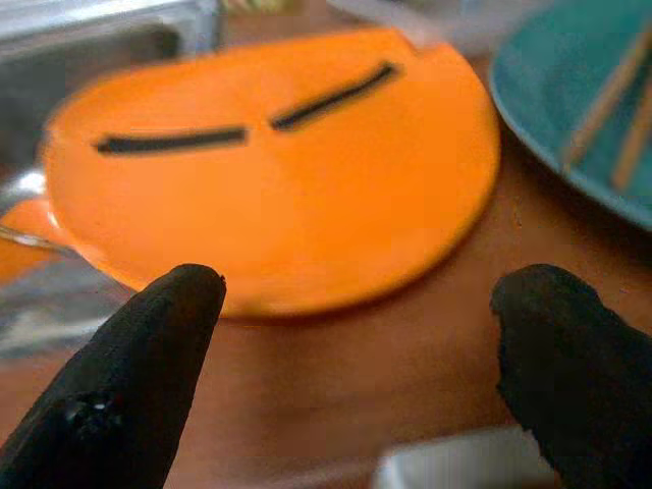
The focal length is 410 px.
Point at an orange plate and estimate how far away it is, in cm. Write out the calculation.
Position in the image: (394, 177)
Opposite edges: (54, 212), (498, 146)
Span in the image = √((498 - 54)² + (212 - 146)²) = 449 px
Physical span ≈ 19.5 cm
Depth = focal length × physical span / span in the image = 410 × 19.5 / 449 = 17.8 cm
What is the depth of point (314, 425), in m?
0.121
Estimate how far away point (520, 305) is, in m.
0.087
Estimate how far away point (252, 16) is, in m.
0.402
